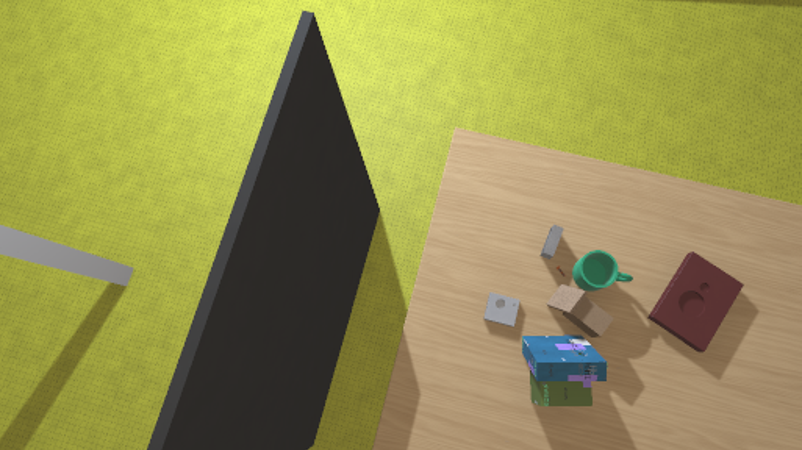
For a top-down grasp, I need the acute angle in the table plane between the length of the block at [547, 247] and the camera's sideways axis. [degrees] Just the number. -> 66
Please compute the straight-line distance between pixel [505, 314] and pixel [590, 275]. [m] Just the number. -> 0.191
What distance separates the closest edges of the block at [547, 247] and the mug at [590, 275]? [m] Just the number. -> 0.049
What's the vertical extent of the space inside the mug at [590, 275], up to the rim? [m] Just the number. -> 0.055
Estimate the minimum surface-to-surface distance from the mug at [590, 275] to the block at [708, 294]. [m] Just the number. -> 0.072
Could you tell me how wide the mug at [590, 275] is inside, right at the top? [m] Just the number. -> 0.065
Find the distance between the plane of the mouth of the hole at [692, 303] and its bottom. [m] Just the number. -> 0.007
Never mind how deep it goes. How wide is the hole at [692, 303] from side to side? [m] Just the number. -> 0.052
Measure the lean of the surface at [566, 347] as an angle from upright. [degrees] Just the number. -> 21
